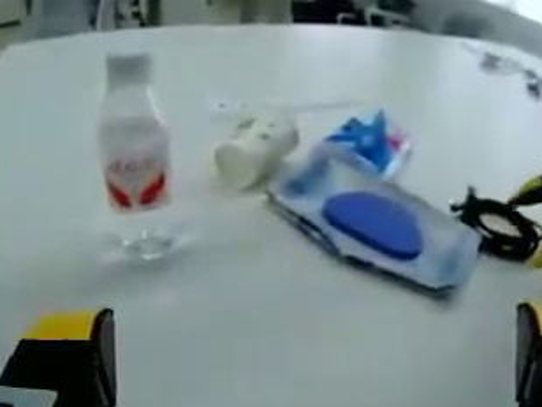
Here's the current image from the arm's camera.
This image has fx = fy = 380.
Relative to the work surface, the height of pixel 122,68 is 0.169 meters.
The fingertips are 0.145 meters off the work surface.
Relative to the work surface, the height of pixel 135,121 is 0.133 meters.
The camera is 0.251 meters above the work surface.
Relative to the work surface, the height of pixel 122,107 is 0.142 meters.
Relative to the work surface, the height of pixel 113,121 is 0.134 meters.
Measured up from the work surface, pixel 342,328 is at 0.000 meters.
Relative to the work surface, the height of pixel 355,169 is 0.017 meters.
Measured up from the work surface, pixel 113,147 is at 0.117 meters.
